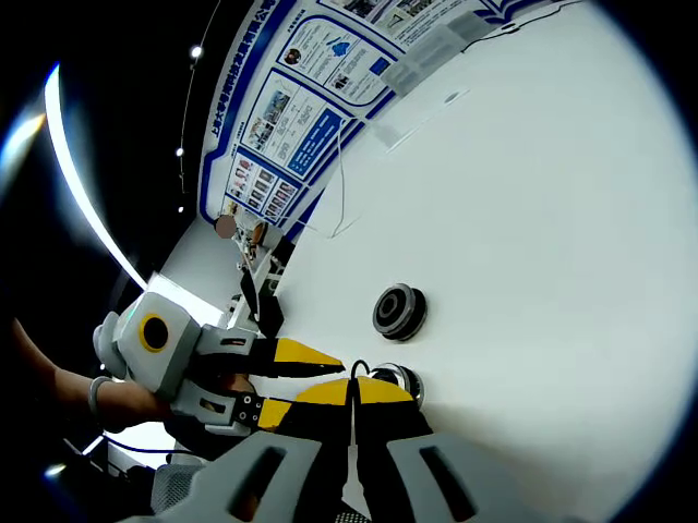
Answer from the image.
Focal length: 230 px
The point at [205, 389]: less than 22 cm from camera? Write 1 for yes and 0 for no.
1
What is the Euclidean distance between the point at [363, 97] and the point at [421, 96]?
about 157.4 cm
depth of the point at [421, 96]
about 54.4 cm
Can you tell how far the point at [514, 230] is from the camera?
about 12.6 cm
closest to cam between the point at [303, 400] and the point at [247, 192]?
the point at [303, 400]
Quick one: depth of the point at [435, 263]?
about 18.0 cm
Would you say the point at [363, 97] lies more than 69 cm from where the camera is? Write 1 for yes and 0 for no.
1
